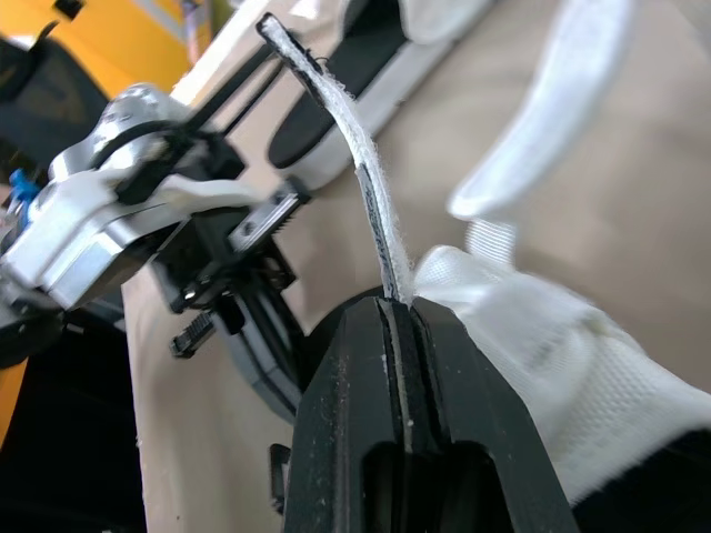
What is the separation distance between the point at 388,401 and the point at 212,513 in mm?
211

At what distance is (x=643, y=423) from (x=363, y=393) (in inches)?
2.34

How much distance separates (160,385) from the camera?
32.1 centimetres

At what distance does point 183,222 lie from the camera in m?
0.177

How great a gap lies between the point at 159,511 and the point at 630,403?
26.8 centimetres

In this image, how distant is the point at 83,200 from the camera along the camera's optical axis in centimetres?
14.6

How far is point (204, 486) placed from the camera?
237mm

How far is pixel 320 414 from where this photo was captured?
6.2 centimetres

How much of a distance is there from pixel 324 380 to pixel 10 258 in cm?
15.1

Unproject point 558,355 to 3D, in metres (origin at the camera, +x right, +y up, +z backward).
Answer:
(0.044, -0.019, -0.093)

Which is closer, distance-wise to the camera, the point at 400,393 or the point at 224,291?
the point at 400,393

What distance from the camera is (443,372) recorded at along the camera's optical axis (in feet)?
0.213

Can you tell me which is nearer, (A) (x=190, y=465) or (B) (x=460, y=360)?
(B) (x=460, y=360)

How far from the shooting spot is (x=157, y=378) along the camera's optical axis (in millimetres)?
330

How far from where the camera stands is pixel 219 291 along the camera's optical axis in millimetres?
189

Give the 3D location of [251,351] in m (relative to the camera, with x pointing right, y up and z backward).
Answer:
(-0.046, -0.036, -0.188)

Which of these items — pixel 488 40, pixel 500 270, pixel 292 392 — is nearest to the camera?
pixel 500 270
